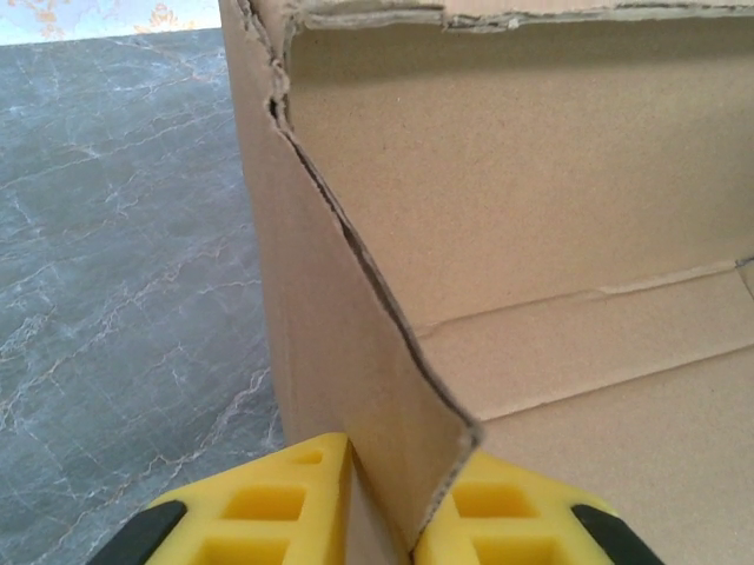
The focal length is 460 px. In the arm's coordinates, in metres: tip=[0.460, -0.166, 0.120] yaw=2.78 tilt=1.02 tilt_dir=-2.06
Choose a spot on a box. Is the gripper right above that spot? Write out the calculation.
Box: at (563, 297)
Going straight down, the gripper lands at: (377, 455)
Offset right in the picture ≈ 0.111 m
Offset up in the picture ≈ 0.097 m
Picture right, in the arm's axes = (cos(yaw), sin(yaw)) = (cos(2.78), sin(2.78)) = (-0.935, 0.354)
Picture up, in the arm's axes = (-sin(yaw), cos(yaw)) = (-0.354, -0.935)
Move = offset right × picture right + offset up × picture up = 0.111 × (-0.935, 0.354) + 0.097 × (-0.354, -0.935) = (-0.138, -0.051) m
Goal = tip + move = (0.460, -0.166) + (-0.138, -0.051) = (0.322, -0.217) m
Length of the move = √((-0.138)² + (-0.051)²) = 0.147 m
Lined up (within 0.02 m)? 0.147 ≥ 0.02, so no
